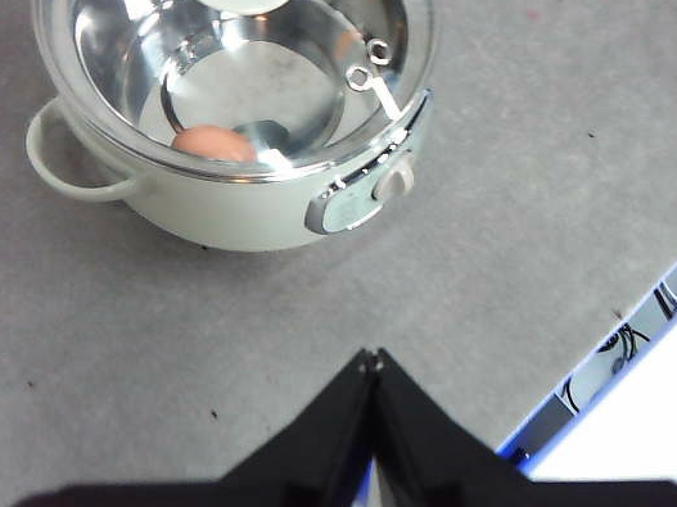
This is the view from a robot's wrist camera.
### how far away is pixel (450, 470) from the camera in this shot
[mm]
79 mm.

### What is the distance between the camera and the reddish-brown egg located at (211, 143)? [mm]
377 mm.

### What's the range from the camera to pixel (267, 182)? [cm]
32.3 cm.

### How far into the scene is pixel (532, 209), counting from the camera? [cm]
48.0 cm.

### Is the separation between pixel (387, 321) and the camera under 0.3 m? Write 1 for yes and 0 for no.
0

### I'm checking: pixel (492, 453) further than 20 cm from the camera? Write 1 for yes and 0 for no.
0

